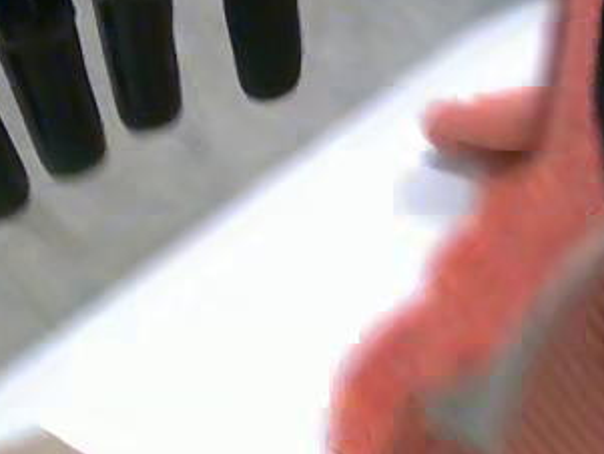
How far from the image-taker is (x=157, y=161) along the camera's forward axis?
0.76 m

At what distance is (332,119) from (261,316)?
0.36 meters

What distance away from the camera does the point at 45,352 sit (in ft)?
2.16

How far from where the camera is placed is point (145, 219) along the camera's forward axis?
2.468ft

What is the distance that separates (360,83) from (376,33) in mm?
53

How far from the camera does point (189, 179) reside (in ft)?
2.56

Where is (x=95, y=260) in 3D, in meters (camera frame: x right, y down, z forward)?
(-0.192, 0.031, 0.724)

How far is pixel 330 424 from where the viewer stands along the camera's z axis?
37.9cm

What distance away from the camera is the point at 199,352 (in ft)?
1.77

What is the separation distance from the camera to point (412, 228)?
566mm

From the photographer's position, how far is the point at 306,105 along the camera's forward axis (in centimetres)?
84.5

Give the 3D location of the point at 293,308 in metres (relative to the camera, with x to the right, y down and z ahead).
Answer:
(-0.006, 0.056, 0.537)

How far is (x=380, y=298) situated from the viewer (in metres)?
0.49

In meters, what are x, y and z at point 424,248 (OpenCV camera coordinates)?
(0.080, 0.015, 0.527)
